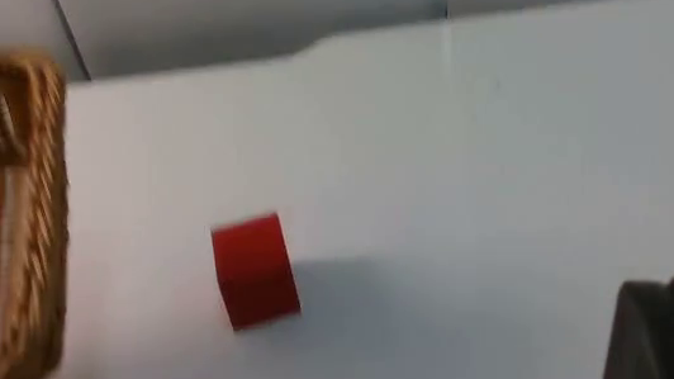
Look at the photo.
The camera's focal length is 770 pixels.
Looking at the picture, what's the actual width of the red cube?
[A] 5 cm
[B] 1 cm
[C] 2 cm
[A]
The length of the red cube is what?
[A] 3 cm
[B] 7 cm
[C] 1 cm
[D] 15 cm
[B]
